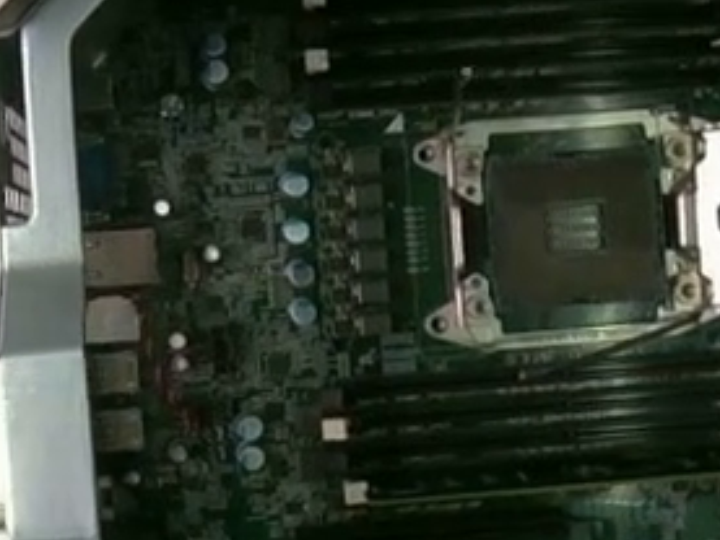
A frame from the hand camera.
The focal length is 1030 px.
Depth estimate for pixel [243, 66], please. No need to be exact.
33 cm
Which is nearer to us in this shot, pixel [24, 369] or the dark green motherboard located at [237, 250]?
Pixel [24, 369]
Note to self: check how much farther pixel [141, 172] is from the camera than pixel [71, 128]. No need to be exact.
13 cm
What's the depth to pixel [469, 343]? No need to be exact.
35 cm
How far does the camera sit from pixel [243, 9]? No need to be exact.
33 cm
